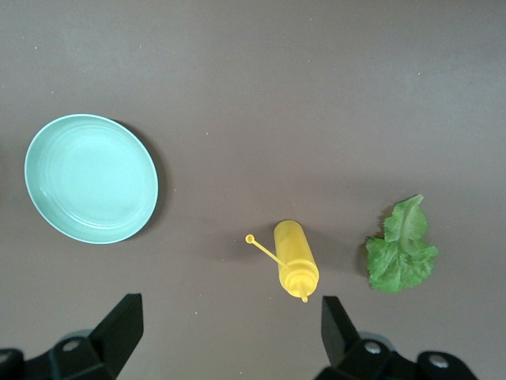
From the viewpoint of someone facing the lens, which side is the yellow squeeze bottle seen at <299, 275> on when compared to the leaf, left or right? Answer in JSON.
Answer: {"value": "right"}
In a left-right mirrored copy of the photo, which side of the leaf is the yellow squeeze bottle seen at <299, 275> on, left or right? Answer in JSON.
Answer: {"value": "right"}
